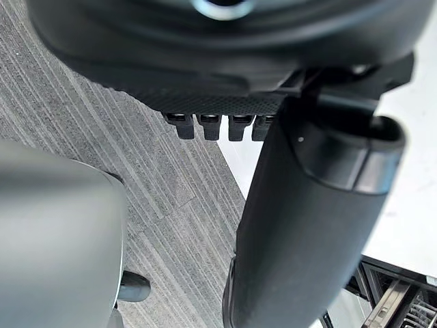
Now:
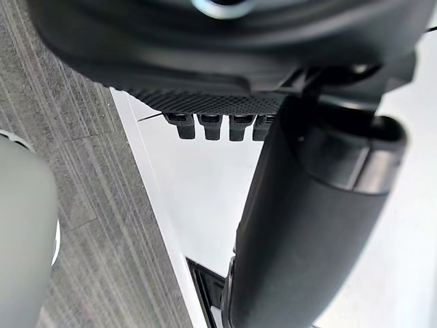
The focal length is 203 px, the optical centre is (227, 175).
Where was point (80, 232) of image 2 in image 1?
[185, 209]
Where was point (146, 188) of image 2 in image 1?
[230, 167]
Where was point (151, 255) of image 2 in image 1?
hidden
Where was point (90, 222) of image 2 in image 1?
[191, 200]
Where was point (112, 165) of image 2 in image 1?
[199, 149]
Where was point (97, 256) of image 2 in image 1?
[201, 229]
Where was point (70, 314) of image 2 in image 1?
[189, 278]
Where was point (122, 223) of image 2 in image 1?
[215, 200]
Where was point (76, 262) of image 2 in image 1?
[187, 234]
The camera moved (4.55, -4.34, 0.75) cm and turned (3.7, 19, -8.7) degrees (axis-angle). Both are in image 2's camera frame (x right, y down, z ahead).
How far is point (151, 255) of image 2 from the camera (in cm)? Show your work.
In image 1: hidden, so can't triangulate
Depth by eye ≈ 71.0 cm
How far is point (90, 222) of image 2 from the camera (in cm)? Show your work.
In image 1: (191, 200)
Lens distortion: small
Without the rotation = (191, 200) rotated by (-3.7, -19, 8.7) degrees = (108, 205)
Shift in x = 108 − 90 = 18 px
Pixels from centre = 108 − 227 = -119 px
Depth = (focal length × move right − pixels from centre × move ahead) ÷ shift = (203 × 4.55 − (-119) × 0.75) ÷ 18 = (923.65 − (-89.25)) ÷ 18 = 1012.9 ÷ 18 = 56.3 cm
